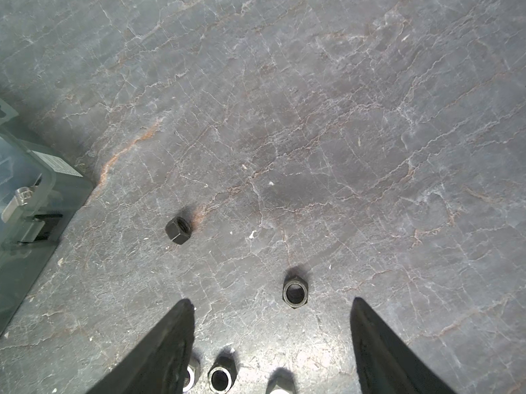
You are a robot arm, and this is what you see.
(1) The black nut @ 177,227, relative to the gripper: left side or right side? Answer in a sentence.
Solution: The lateral correction needed for the black nut @ 177,227 is to the left.
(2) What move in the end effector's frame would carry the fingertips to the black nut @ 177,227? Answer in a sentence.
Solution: Go 79 millimeters to the left, 26 millimeters down and 96 millimeters forward.
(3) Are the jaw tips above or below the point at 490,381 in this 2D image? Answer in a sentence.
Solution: The jaw tips appear above the point at 490,381 in the 2D image.
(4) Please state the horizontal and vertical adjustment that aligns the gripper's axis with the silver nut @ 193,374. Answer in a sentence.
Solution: Move the gripper 65 millimeters to the left and 126 millimeters down.
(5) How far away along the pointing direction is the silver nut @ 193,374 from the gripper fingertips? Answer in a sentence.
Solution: The approach depth from the fingertips to the silver nut @ 193,374 is about 39 millimeters.
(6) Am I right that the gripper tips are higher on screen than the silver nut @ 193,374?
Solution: Yes.
